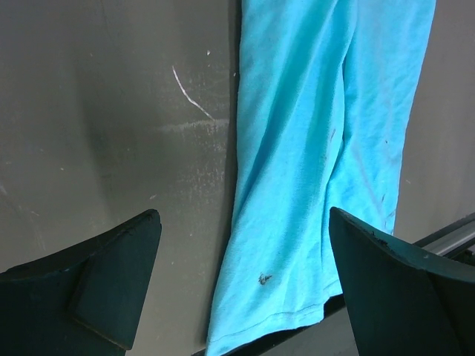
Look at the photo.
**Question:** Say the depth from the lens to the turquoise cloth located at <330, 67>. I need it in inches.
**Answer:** 7.6 inches

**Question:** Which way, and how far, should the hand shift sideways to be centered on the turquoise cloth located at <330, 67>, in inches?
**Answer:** 2.3 inches right

